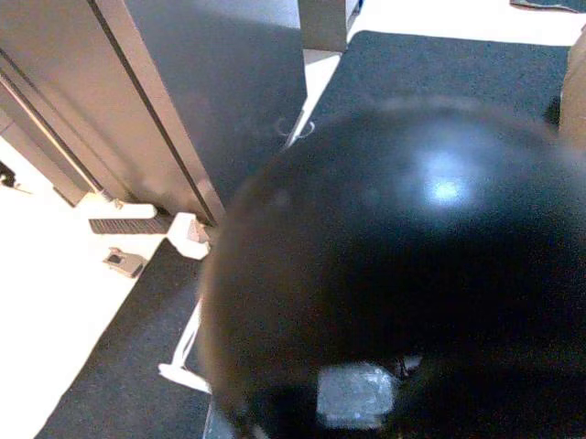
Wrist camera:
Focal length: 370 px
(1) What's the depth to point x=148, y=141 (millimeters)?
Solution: Roughly 685 millimeters.
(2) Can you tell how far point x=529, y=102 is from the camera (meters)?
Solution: Roughly 1.038 meters.
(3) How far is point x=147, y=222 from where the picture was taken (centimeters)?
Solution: Roughly 94.6 centimeters.
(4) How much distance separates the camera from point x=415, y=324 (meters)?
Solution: Roughly 0.121 meters.
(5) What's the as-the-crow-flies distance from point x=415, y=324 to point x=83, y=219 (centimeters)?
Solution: Roughly 99.6 centimeters.
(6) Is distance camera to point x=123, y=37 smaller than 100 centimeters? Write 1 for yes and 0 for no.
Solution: 1
